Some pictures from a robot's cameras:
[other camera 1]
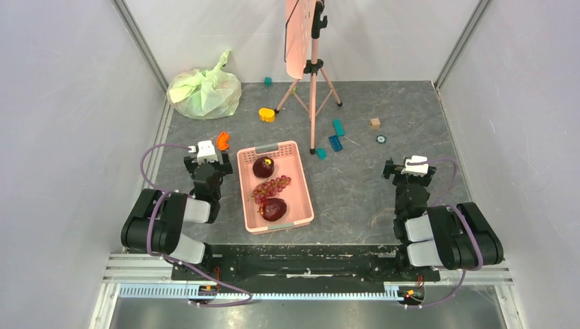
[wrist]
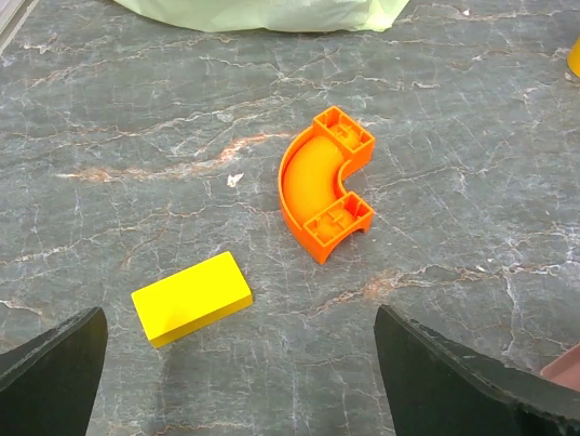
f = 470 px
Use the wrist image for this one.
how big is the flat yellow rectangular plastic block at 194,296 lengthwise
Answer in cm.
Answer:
5.0 centimeters.
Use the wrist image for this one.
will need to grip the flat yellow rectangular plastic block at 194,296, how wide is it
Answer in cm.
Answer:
2.7 centimeters.
